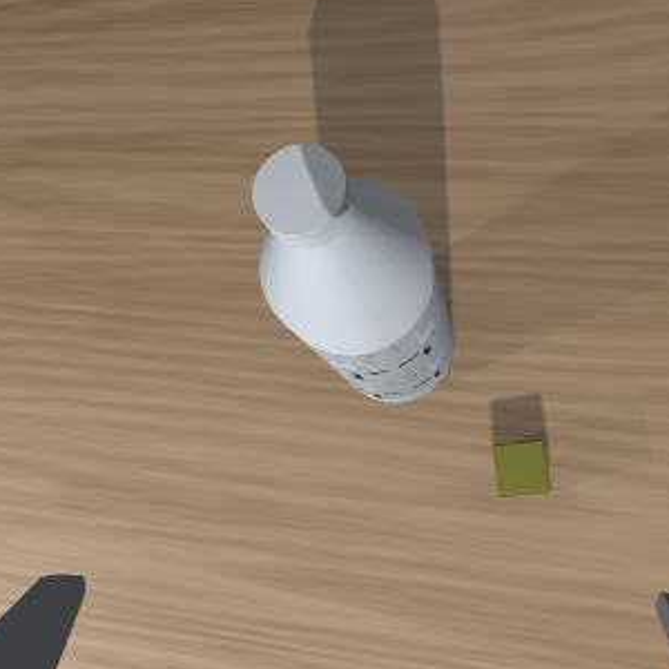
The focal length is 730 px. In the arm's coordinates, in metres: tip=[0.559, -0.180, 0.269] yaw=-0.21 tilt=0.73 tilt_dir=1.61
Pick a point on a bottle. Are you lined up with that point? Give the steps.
Bottle: pixel (353, 275)
Spot straight below the gripper: (457, 543)
Offset right in the image ≈ -0.024 m
Offset up in the image ≈ 0.095 m
Image right, in the arm's axes = (cos(yaw), sin(yaw)) = (cos(-0.21), sin(-0.21)) = (0.978, -0.208)
Image up, in the arm's axes = (-sin(yaw), cos(yaw)) = (0.208, 0.978)
Move = offset right × image right + offset up × image up = -0.024 × (0.978, -0.208) + 0.095 × (0.208, 0.978) = (-0.004, 0.098) m
New position = tip + move = (0.559, -0.180) + (-0.004, 0.098) = (0.555, -0.082) m
Length of the move = √((-0.004)² + 0.098²) = 0.098 m
Lined up (within 0.02 m)? 0.098 ≥ 0.02, so no
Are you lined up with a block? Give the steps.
Block: pixel (520, 467)
Spot straight below the gripper: (457, 543)
Offset right in the image ≈ 0.033 m
Offset up in the image ≈ 0.040 m
Image right, in the arm's axes = (cos(yaw), sin(yaw)) = (cos(-0.21), sin(-0.21)) = (0.978, -0.208)
Image up, in the arm's axes = (-sin(yaw), cos(yaw)) = (0.208, 0.978)
Move = offset right × image right + offset up × image up = 0.033 × (0.978, -0.208) + 0.040 × (0.208, 0.978) = (0.041, 0.032) m
New position = tip + move = (0.559, -0.180) + (0.041, 0.032) = (0.600, -0.148) m
Length of the move = √(0.041² + 0.032²) = 0.052 m
Lined up (within 0.02 m)? 0.052 ≥ 0.02, so no
